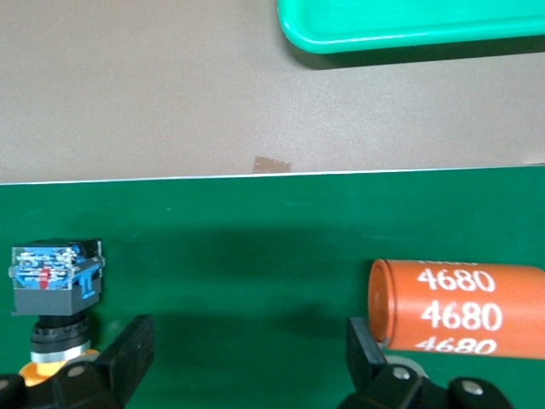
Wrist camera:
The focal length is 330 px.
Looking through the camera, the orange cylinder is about 15 cm away.
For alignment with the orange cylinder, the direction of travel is right.
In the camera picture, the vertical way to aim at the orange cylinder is up.
